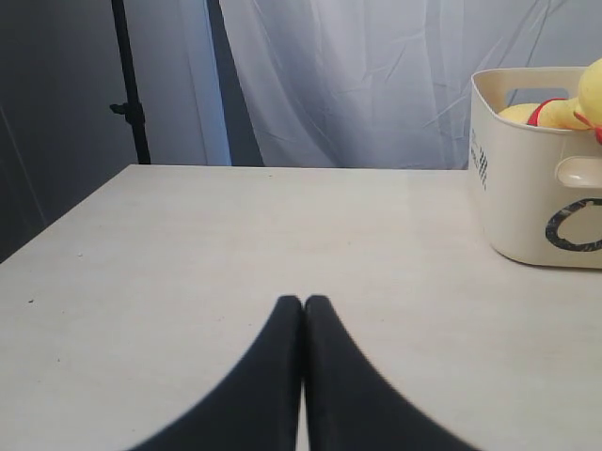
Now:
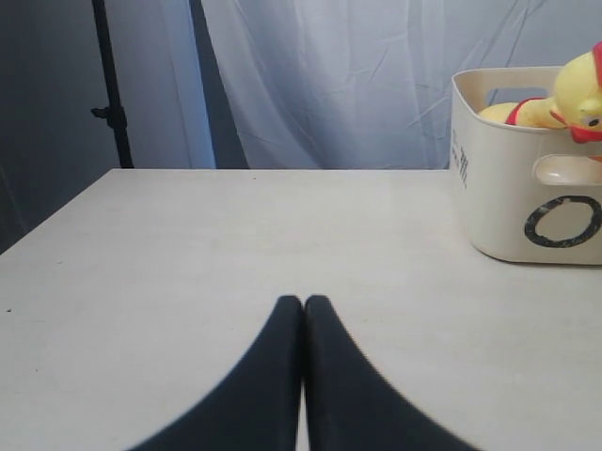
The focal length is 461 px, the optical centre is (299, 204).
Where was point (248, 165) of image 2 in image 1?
[263, 163]
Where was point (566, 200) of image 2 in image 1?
[589, 203]
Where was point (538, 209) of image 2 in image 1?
[560, 212]
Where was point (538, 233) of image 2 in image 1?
[560, 236]
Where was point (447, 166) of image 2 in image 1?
[465, 167]
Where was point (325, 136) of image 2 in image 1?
[341, 135]
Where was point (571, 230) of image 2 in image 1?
[594, 234]
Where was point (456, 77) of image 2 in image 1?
[475, 77]
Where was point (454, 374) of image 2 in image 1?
[471, 377]
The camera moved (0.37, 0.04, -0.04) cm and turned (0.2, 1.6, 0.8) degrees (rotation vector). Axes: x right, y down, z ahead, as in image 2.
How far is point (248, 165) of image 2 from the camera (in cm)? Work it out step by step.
Match in image 1: (263, 163)
Lens distortion: small
With the camera's turn undone = (263, 163) rotated by (-0.2, -1.6, -0.8) degrees = (249, 165)
Parallax in x = 249 − 248 = 1 px, too small to triangulate
Depth by eye ≈ 103.0 cm
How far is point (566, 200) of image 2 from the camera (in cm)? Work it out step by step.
Match in image 1: (589, 203)
Lens distortion: small
With the camera's turn undone = (589, 203) rotated by (-0.2, -1.6, -0.8) degrees = (571, 201)
Parallax in x = 571 − 566 = 5 px, too small to triangulate
Depth by eye ≈ 41.5 cm
